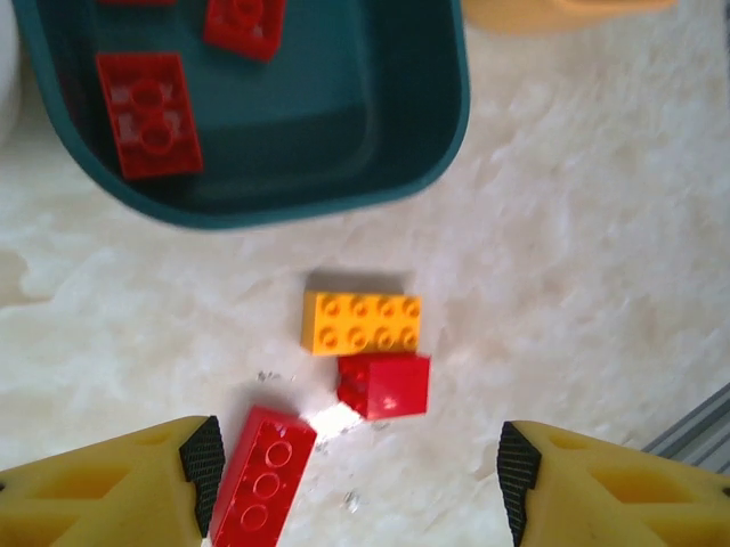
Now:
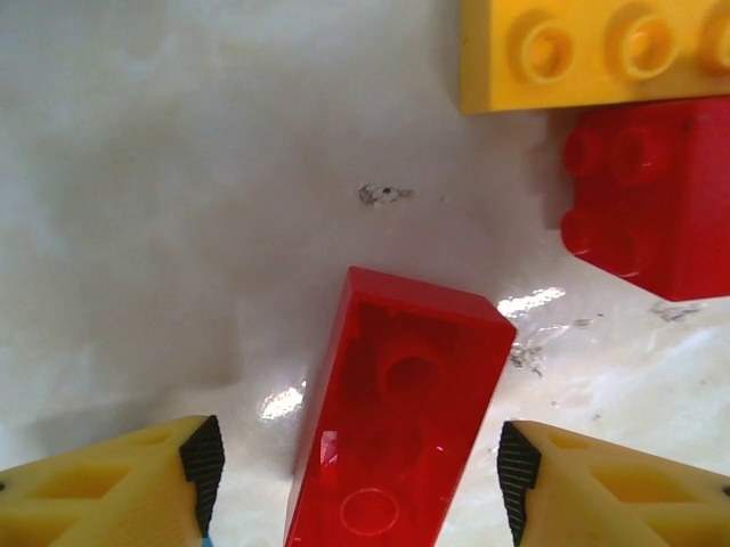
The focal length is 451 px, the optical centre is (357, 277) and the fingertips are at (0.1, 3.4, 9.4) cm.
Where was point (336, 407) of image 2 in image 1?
[248, 465]
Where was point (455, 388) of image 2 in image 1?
[294, 457]
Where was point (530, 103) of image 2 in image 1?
[325, 353]
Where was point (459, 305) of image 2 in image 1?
[297, 424]
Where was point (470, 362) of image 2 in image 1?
[300, 446]
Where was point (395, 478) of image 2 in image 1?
[267, 499]
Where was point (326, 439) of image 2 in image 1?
[242, 480]
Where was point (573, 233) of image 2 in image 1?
[340, 394]
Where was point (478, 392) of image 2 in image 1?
[301, 462]
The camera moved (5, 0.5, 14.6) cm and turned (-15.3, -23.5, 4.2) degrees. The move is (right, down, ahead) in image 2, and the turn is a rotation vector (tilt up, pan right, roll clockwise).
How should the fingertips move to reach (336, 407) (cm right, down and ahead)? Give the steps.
Match in image 1: (248, 465)
Lens distortion: small
With the camera's turn undone = (248, 465) rotated by (15.3, 23.5, -4.2) degrees = (447, 333)
Disparity in x = 447 − 336 = 111 px
Pixels from centre = 447 − 357 = 90 px
Depth = (focal length × move right − pixels from centre × move ahead) ÷ disparity = (451 × 5 − 90 × 14.6) ÷ 111 = (2255 − 1314) ÷ 111 = 941 ÷ 111 = 8.5 cm
Right of the camera = (x − centre x) × depth ÷ focal length = (336 − 357) × 8.5 ÷ 451 = -0.4 cm
Down from the camera = (y − centre y) × depth ÷ focal length = (407 − 277) × 8.5 ÷ 451 = 2.5 cm
Offset = (right, down, depth) − fingertips = (-0.4, 2.5, 8.5) − (0.1, 3.4, 9.4) = (-0.5, -0.9, -0.9) cm
If I closed now, would that point be between the fingertips? maybe
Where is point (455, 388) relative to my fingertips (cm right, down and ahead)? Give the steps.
Match in image 1: (294, 457)
Lens distortion: too large to triangulate
Depth ≈ 8.7 cm
Right of the camera = (x − centre x) × depth ÷ focal length = (455 − 357) × 8.7 ÷ 451 = 1.9 cm
Down from the camera = (y − centre y) × depth ÷ focal length = (388 − 277) × 8.7 ÷ 451 = 2.1 cm
Offset = (right, down, depth) − fingertips = (1.9, 2.1, 8.7) − (0.1, 3.4, 9.4) = (1.8, -1.3, -0.7) cm
If I closed now, would that point be between the fingertips? maybe
